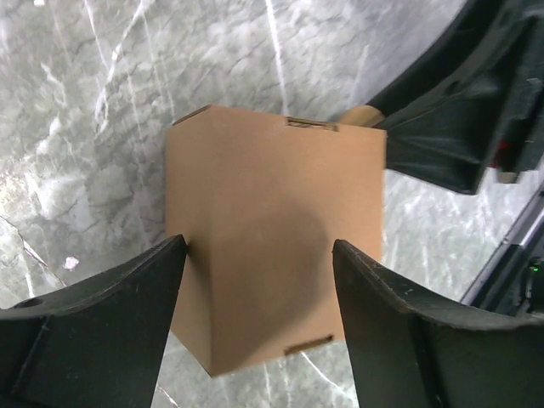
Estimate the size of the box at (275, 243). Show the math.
Actual size ~ 10.5 cm
Edge pixels: (275, 115), (275, 357)
Size in the image = 357 - 115 = 242 px
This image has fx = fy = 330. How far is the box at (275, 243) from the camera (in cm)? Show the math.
Depth = focal length * actual size / size in the image = 330 * 10.5 / 242 = 14.3 cm
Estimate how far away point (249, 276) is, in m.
0.138
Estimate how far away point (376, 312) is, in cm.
9.0
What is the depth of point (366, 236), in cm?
17.2
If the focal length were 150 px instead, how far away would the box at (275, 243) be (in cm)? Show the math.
Depth = focal length * actual size / size in the image = 150 * 10.5 / 242 = 6.5 cm
